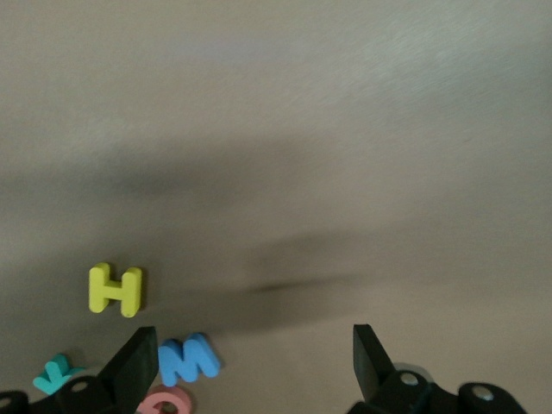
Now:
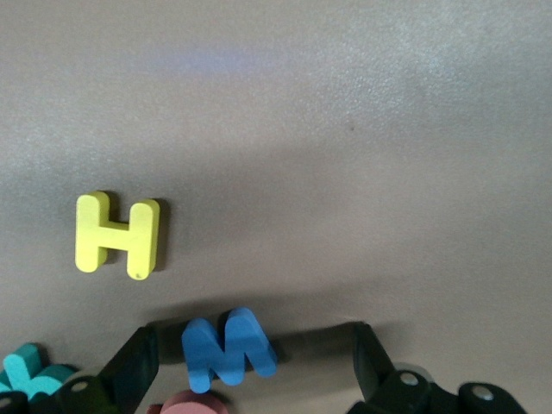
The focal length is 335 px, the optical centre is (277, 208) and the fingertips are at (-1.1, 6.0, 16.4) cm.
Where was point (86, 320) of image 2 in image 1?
[96, 340]
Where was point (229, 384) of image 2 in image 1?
[188, 381]
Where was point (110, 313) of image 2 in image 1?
[111, 336]
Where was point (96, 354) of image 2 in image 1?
[103, 360]
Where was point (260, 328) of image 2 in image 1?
[208, 345]
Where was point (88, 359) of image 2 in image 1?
[97, 364]
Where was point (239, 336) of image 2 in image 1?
[192, 352]
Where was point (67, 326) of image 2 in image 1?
[84, 343]
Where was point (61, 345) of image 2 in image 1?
[79, 355]
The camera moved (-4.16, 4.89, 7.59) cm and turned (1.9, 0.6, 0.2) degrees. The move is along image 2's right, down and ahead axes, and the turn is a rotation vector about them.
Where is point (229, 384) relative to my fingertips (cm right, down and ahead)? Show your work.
In image 1: (188, 381)
Lens distortion: small
Without the rotation = (188, 381) rotated by (-1.9, -0.6, -0.2) degrees = (183, 396)
Disparity in x = 183 - 229 = -46 px
Pixels from centre = 183 - 277 = -94 px
Depth = (focal length * move right - pixels from centre * move ahead) / disparity = (335 * (-4.16) - (-94) * 7.59) / (-46) = (-1393.6 - (-713.46)) / (-46) = -680.14 / (-46) = 14.8 cm
Right of the camera = (x - centre x) * depth / focal length = (229 - 277) * 14.8 / 335 = -2.1 cm
Down from the camera = (y - centre y) * depth / focal length = (384 - 208) * 14.8 / 335 = 7.8 cm
From the fingertips = (right, down, depth) - fingertips = (-2.1, 7.8, 14.8) - (-1.1, 6.0, 16.4) = (-1.0, 1.8, -1.6) cm
Between the fingers? maybe
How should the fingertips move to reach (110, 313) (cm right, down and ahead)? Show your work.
In image 1: (111, 336)
Lens distortion: small
Without the rotation = (111, 336) rotated by (-1.9, -0.6, -0.2) degrees = (105, 350)
Disparity in y = 350 - 313 = 37 px
Pixels from centre = 350 - 208 = 142 px
Depth = (focal length * move down - pixels from centre * move ahead) / disparity = (335 * 4.89 - 142 * 7.59) / 37 = (1638.15 - 1077.78) / 37 = 560.37 / 37 = 15.1 cm
Right of the camera = (x - centre x) * depth / focal length = (110 - 277) * 15.1 / 335 = -7.5 cm
Down from the camera = (y - centre y) * depth / focal length = (313 - 208) * 15.1 / 335 = 4.7 cm
From the fingertips = (right, down, depth) - fingertips = (-7.5, 4.7, 15.1) - (-1.1, 6.0, 16.4) = (-6.4, -1.3, -1.3) cm
Between the fingers? no
